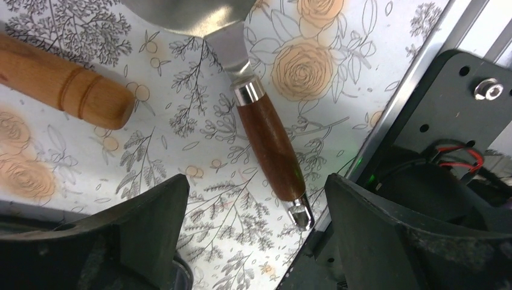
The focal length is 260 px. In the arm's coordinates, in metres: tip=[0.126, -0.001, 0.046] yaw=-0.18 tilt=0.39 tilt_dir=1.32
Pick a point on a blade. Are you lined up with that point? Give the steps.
Blade: at (226, 41)
Spot straight below the gripper: (256, 157)
Offset right in the image ~ -0.017 m
Offset up in the image ~ 0.069 m
Image right, in the arm's axes = (cos(yaw), sin(yaw)) = (cos(-0.18), sin(-0.18)) = (0.984, -0.179)
Image up, in the arm's axes = (-sin(yaw), cos(yaw)) = (0.179, 0.984)
Move = offset right * image right + offset up * image up = -0.017 * (0.984, -0.179) + 0.069 * (0.179, 0.984) = (-0.004, 0.071) m
Goal = tip + move = (0.126, -0.001) + (-0.004, 0.071) = (0.122, 0.070) m
Distance to move = sqrt((-0.004)**2 + 0.071**2) = 0.071 m
Lined up (within 0.02 m)? 0.071 >= 0.02, so no
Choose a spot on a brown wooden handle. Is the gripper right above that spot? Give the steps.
Brown wooden handle: at (267, 135)
Spot straight below the gripper: (256, 157)
Offset right in the image ~ 0.008 m
Offset up in the image ~ 0.018 m
Image right, in the arm's axes = (cos(yaw), sin(yaw)) = (cos(-0.18), sin(-0.18)) = (0.984, -0.179)
Image up, in the arm's axes = (-sin(yaw), cos(yaw)) = (0.179, 0.984)
Move = offset right * image right + offset up * image up = 0.008 * (0.984, -0.179) + 0.018 * (0.179, 0.984) = (0.011, 0.016) m
Goal = tip + move = (0.126, -0.001) + (0.011, 0.016) = (0.137, 0.015) m
Distance to move = sqrt(0.011**2 + 0.016**2) = 0.019 m
Lined up (within 0.02 m)? 0.019 < 0.02, so yes
